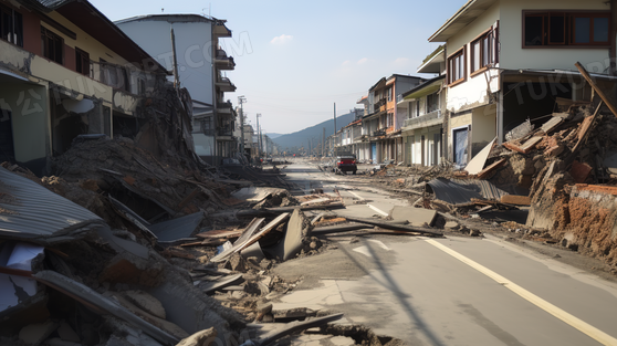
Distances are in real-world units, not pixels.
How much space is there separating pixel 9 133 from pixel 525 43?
21199 mm

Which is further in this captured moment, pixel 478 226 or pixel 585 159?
pixel 585 159

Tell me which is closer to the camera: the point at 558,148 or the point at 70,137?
the point at 558,148

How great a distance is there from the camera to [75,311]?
4.38 m

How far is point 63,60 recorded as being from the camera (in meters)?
19.5

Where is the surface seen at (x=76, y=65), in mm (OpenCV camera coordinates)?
(-10604, -4900, 21183)

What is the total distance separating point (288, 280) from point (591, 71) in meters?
20.2

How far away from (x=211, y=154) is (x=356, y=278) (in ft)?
126

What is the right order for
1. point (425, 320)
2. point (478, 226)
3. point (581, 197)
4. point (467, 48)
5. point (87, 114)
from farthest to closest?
1. point (467, 48)
2. point (87, 114)
3. point (478, 226)
4. point (581, 197)
5. point (425, 320)

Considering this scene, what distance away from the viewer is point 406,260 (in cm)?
797

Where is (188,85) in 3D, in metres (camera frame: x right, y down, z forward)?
(-11.76, -8.54, 45.41)

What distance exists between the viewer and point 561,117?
16350mm

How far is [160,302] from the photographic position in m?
5.29

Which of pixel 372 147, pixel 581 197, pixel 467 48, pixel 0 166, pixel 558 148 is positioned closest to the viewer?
pixel 0 166

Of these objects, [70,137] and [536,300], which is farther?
[70,137]

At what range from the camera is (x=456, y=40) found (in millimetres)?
26916

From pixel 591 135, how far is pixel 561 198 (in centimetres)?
787

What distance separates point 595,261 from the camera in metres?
7.56

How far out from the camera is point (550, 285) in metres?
6.11

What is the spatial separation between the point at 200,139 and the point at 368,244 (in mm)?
37561

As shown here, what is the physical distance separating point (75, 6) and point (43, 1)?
4.60 feet

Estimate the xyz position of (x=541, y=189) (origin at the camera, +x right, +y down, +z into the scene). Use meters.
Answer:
(5.27, 0.38, 10.52)

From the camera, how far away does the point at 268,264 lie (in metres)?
8.22
